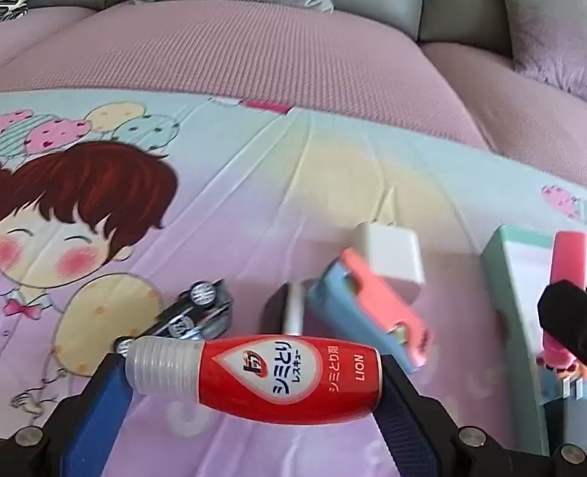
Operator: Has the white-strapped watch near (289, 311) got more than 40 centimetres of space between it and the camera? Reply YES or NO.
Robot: NO.
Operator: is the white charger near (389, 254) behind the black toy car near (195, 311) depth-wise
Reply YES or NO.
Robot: YES.
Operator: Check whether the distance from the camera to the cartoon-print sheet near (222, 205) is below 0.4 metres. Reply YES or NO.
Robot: YES.
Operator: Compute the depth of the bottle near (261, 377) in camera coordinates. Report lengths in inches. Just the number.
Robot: 3.9
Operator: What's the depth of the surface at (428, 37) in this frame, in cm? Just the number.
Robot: 83.6
